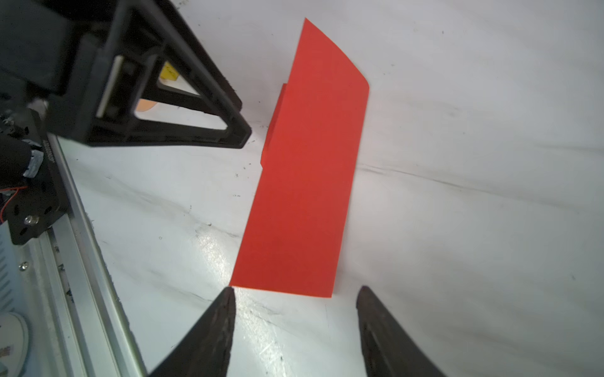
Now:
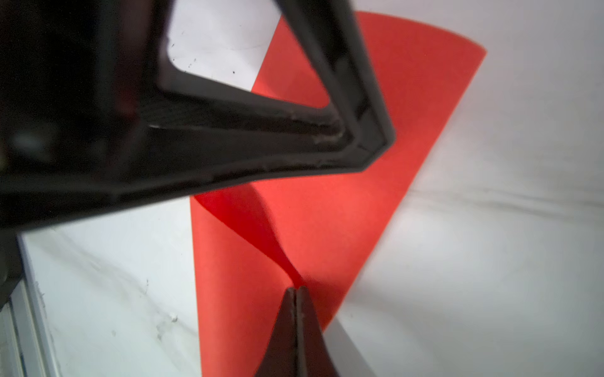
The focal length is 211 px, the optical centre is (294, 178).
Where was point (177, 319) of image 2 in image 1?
[211, 224]
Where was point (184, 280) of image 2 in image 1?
[218, 204]
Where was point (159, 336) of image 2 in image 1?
[196, 236]
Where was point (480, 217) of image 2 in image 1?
[361, 173]
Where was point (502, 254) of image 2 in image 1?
[367, 186]
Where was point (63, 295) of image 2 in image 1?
[113, 219]
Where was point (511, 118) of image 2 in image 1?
[375, 139]
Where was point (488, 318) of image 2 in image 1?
[360, 209]
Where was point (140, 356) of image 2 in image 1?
[181, 248]
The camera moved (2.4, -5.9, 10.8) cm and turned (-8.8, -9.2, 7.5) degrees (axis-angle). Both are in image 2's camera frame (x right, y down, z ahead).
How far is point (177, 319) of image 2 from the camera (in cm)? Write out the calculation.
In image 1: (211, 224)
Lens distortion: small, but non-square pixels can throw off triangulation
Estimated depth ~ 12.3 cm
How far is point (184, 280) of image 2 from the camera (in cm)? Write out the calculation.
In image 1: (218, 204)
Lens distortion: small
Without the rotation = (218, 204) rotated by (8.8, 9.2, -7.5) degrees = (257, 178)
Parallax in y = 178 - 280 = -102 px
Pixels from centre = 178 - 178 = 0 px
Depth = (focal length * move down - pixels from centre * move ahead) / parallax = (211 * (-5.9) - 0 * 10.8) / (-102) = (-1244.9 - 0) / (-102) = -1244.9 / (-102) = 12.2 cm
